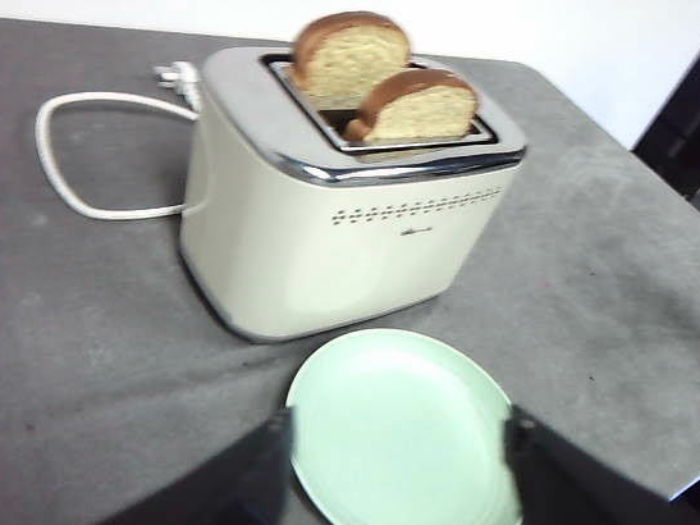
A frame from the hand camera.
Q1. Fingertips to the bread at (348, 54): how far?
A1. Distance from the claw tips to the bread at (348, 54) is estimated at 364 millimetres.

